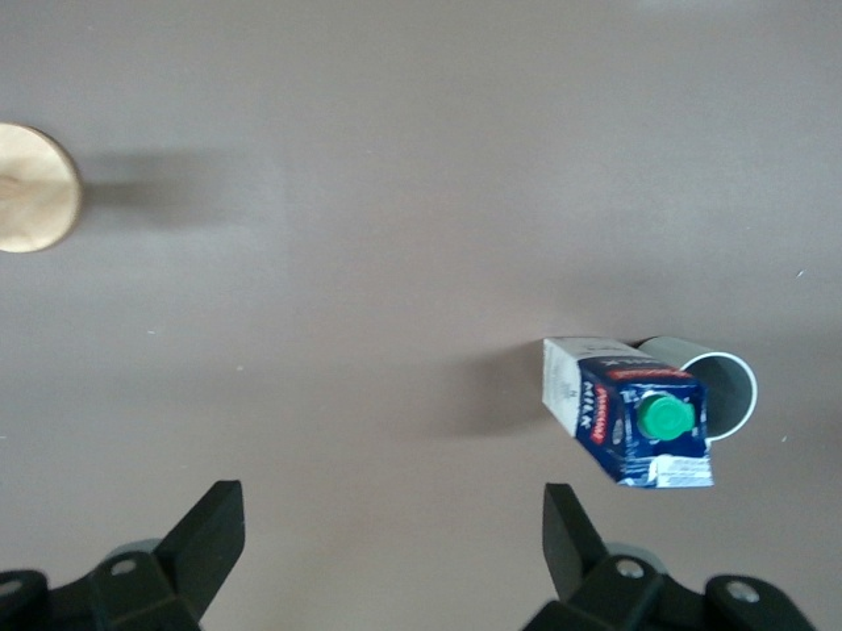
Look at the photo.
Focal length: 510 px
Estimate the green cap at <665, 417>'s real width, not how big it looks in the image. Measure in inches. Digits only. 1.5
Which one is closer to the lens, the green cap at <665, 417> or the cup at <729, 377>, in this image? green cap
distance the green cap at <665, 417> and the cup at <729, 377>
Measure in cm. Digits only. 19.1
